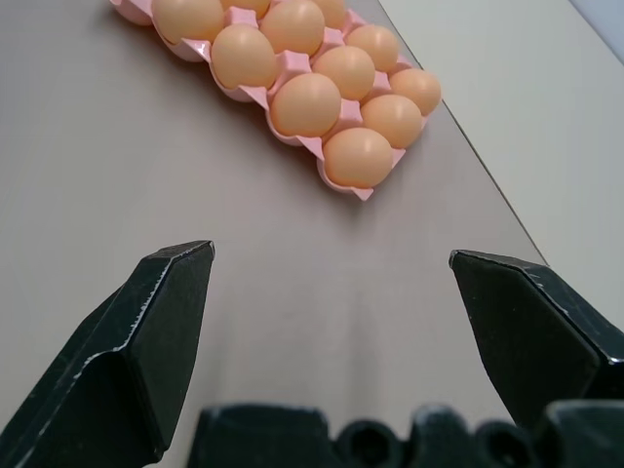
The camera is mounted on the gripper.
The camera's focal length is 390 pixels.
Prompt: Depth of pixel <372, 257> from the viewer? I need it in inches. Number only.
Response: 9.4

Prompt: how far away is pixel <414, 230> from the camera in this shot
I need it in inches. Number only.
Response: 10.2

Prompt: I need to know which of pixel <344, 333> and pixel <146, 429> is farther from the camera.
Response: pixel <344, 333>

